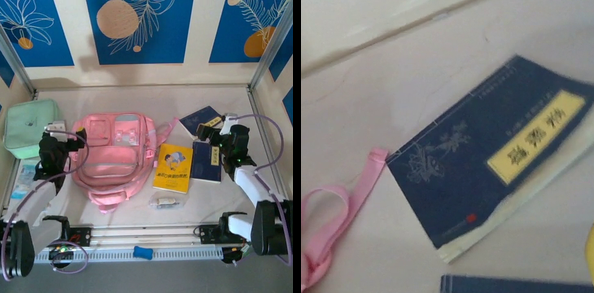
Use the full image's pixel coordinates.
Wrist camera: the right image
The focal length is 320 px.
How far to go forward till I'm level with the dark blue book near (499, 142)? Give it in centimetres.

18.2 centimetres

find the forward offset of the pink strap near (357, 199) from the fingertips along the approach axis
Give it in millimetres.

197 millimetres

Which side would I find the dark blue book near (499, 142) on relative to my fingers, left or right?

right

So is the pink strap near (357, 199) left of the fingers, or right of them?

left

